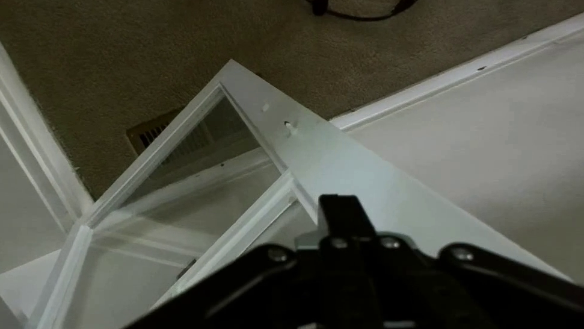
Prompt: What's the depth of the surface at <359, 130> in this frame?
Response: 1026 mm, roughly.

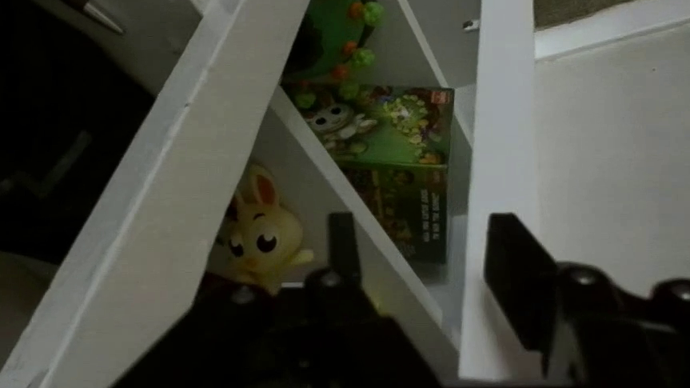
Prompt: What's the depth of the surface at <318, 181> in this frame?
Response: 404 mm, roughly.

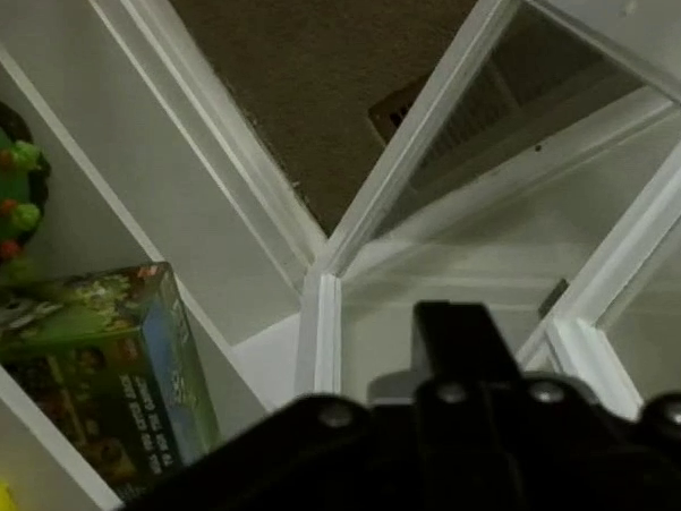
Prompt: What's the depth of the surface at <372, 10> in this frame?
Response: 1016 mm, roughly.

